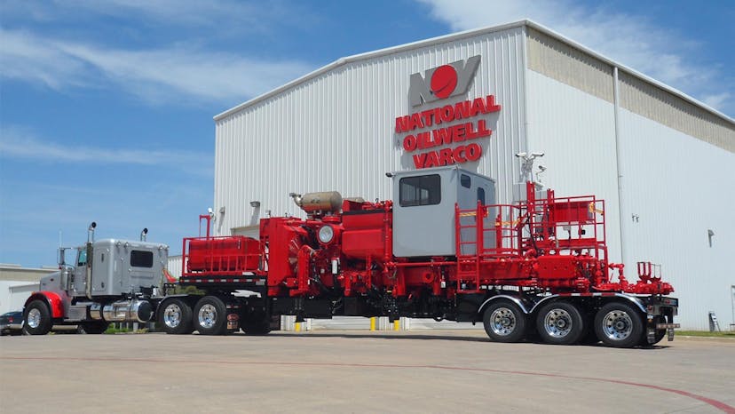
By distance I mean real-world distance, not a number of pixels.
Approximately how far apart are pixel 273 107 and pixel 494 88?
13469 mm

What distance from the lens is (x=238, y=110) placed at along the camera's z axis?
4103 centimetres

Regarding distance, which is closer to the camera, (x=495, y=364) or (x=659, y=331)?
(x=495, y=364)

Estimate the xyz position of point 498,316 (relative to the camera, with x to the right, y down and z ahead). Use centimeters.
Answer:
(325, 272, 1894)

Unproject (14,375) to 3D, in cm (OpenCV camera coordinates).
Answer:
(-506, 241, 1094)

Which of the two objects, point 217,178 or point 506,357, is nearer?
point 506,357

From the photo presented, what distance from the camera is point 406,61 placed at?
32.8 m

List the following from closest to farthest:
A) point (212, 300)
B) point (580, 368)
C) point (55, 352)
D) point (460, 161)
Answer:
point (580, 368) → point (55, 352) → point (212, 300) → point (460, 161)

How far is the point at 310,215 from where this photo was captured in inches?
910

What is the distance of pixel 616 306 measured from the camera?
1748 centimetres

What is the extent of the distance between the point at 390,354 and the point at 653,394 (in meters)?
6.06

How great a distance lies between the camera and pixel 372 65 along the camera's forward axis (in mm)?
34375

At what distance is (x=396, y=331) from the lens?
1117 inches

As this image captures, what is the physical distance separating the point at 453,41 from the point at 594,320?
53.8 ft

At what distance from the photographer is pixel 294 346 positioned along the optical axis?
1695cm

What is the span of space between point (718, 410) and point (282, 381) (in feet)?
17.4

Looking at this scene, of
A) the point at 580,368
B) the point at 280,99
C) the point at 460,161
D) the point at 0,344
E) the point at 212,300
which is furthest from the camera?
the point at 280,99

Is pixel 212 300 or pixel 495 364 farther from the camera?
pixel 212 300

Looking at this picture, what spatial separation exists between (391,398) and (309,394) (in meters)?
1.00

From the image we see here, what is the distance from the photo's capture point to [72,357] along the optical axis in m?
13.9

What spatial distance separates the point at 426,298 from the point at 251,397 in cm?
1251

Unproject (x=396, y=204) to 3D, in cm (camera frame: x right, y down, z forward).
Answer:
(77, -6, 2048)

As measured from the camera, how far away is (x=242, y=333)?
2497 cm
